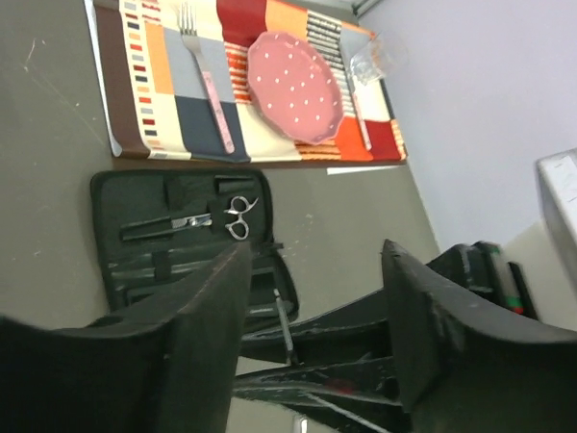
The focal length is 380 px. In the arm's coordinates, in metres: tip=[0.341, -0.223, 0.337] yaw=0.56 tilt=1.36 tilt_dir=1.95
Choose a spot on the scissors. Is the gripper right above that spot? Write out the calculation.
Scissors: pixel (155, 228)
Spot straight below the gripper: (112, 320)
Error right in the picture ≈ 0.020 m
Error up in the picture ≈ 0.097 m
Picture right, in the arm's axes = (cos(yaw), sin(yaw)) = (cos(0.56), sin(0.56)) = (0.847, 0.531)
Picture up, in the arm's axes = (-sin(yaw), cos(yaw)) = (-0.531, 0.847)
Move = error right × picture right + error up × picture up = 0.020 × (0.847, 0.531) + 0.097 × (-0.531, 0.847) = (-0.035, 0.093) m
New position = tip + move = (0.341, -0.223) + (-0.035, 0.093) = (0.306, -0.130) m
Length of the move = √((-0.035)² + 0.093²) = 0.099 m
Lined up (within 0.02 m)? 0.099 ≥ 0.02, so no
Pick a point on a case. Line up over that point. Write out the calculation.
Case: pixel (137, 202)
Spot straight below the gripper: (112, 320)
Error right in the picture ≈ -0.003 m
Error up in the picture ≈ 0.121 m
Picture right, in the arm's axes = (cos(yaw), sin(yaw)) = (cos(0.56), sin(0.56)) = (0.847, 0.531)
Picture up, in the arm's axes = (-sin(yaw), cos(yaw)) = (-0.531, 0.847)
Move = error right × picture right + error up × picture up = -0.003 × (0.847, 0.531) + 0.121 × (-0.531, 0.847) = (-0.067, 0.101) m
New position = tip + move = (0.341, -0.223) + (-0.067, 0.101) = (0.274, -0.122) m
Length of the move = √((-0.067)² + 0.101²) = 0.121 m
Lined up before the move (within 0.02 m)? 0.121 ≥ 0.02, so no
